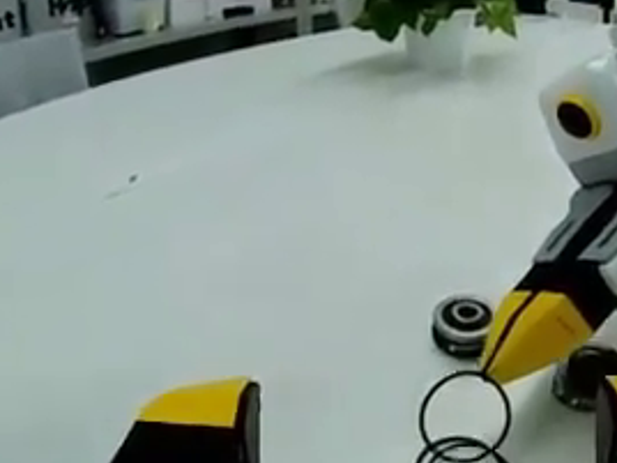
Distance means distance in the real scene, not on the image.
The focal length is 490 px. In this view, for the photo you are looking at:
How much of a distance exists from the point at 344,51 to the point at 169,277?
2.915ft

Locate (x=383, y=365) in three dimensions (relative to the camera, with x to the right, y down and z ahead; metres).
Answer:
(0.042, 0.082, 0.291)

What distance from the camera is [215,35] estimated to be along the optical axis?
9.142 feet

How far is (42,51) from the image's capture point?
1.007 meters

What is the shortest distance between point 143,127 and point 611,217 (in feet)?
2.265

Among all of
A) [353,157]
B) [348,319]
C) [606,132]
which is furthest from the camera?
[353,157]

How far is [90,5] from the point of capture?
2.254m

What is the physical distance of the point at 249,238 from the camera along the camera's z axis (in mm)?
435

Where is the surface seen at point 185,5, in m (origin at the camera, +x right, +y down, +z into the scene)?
(-0.715, -1.139, 2.352)

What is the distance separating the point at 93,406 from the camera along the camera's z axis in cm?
28.2

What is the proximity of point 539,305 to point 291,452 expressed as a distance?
0.491ft

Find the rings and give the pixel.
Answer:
[468, 450]

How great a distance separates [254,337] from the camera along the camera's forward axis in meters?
0.327

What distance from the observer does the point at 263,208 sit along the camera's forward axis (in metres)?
0.481

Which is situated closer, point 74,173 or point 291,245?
point 291,245

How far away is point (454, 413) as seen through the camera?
250mm

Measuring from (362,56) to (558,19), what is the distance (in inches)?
40.59

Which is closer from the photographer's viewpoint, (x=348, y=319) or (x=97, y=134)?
(x=348, y=319)
